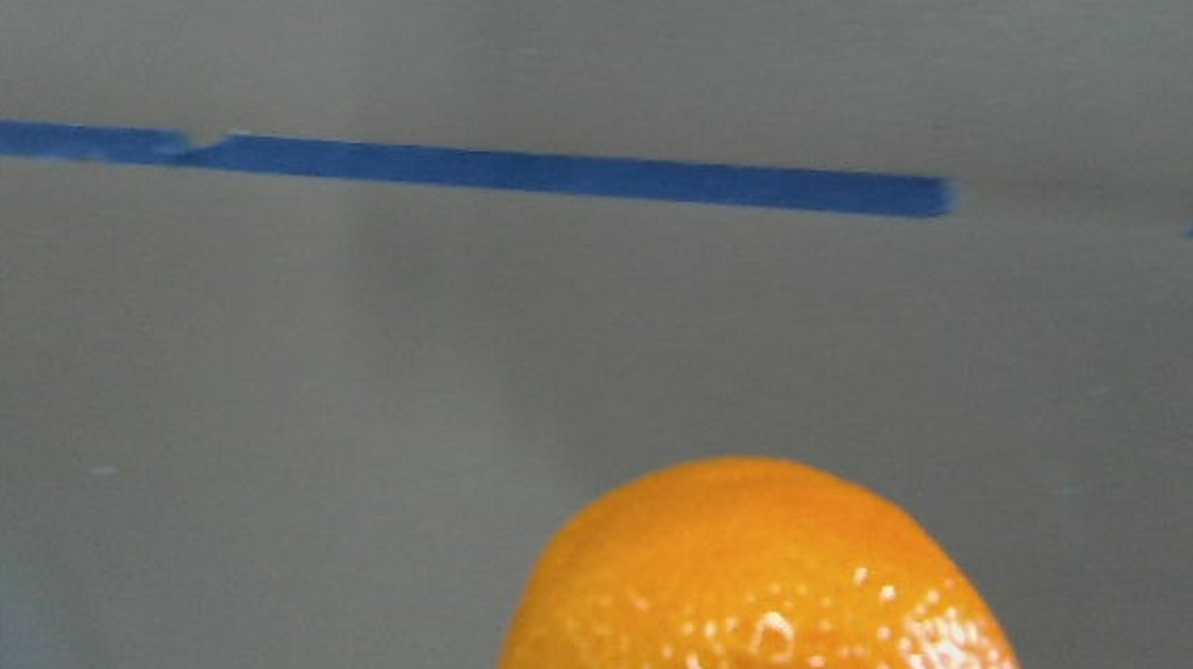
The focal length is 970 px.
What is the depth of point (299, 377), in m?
0.25
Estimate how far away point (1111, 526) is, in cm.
21.7
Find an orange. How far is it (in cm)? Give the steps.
Pixel: (722, 588)
Edge pixels: (529, 586), (971, 586)
Apparent span = 971 - 529 = 442 px
True span ≈ 6.5 cm
Depth = focal length × true span / apparent span = 970 × 6.5 / 442 = 14.3 cm
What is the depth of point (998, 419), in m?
0.22
